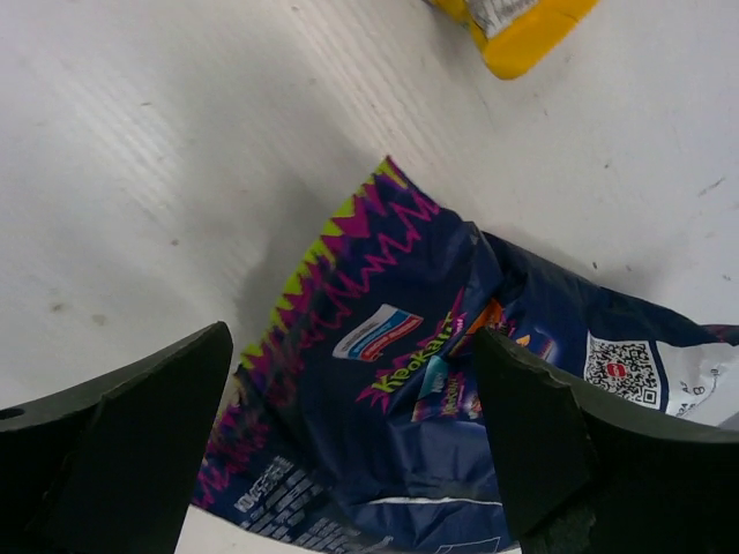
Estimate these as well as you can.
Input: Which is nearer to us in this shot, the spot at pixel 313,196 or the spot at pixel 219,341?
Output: The spot at pixel 219,341.
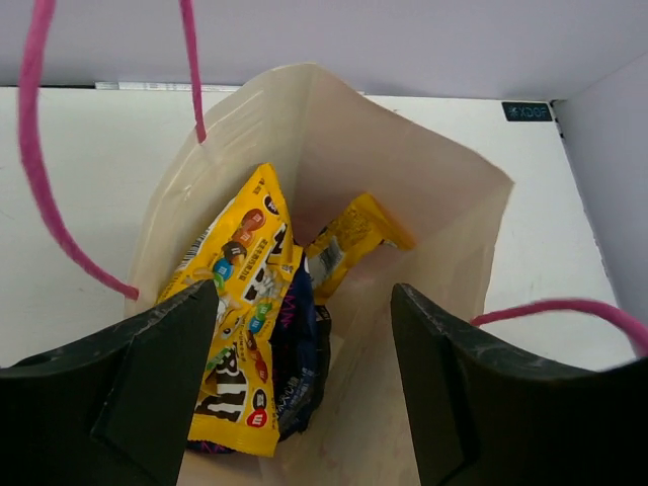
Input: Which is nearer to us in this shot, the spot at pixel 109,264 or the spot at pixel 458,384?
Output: The spot at pixel 458,384.
